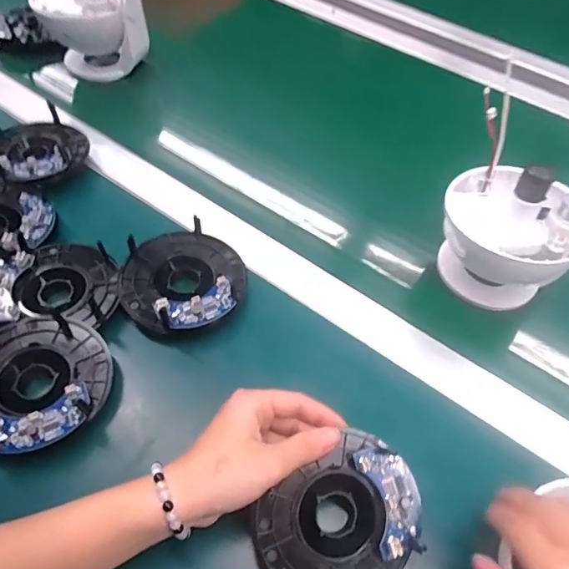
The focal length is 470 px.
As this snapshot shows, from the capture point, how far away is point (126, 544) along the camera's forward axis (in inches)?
10.01

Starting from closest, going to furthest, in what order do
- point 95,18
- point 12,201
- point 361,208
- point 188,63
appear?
point 12,201, point 95,18, point 188,63, point 361,208

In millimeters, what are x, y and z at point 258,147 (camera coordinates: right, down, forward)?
(-53, -287, 1024)

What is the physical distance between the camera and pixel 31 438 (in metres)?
0.308

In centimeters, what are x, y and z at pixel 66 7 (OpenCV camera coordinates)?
(-24.5, -30.9, 56.8)

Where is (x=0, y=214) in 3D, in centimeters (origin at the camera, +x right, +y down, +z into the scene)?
(-25.2, -6.1, 43.6)

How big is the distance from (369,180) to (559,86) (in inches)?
18.24

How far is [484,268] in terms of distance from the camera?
40.6 centimetres

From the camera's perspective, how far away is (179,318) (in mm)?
363

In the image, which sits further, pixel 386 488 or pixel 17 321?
pixel 17 321

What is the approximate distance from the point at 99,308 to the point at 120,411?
8.3 cm

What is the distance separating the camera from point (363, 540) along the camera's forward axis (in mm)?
276

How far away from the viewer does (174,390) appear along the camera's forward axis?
1.173ft

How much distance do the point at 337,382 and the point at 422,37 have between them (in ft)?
2.136

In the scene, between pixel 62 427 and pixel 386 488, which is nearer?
pixel 386 488

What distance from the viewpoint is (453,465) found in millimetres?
345

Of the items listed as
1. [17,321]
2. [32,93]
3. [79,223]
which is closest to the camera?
[17,321]

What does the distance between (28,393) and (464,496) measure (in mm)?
332

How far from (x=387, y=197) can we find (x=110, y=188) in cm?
76.5

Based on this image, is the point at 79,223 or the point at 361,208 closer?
the point at 79,223

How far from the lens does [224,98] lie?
3.122 ft

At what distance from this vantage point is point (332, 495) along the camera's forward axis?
11.20 inches

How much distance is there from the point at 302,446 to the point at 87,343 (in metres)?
0.184
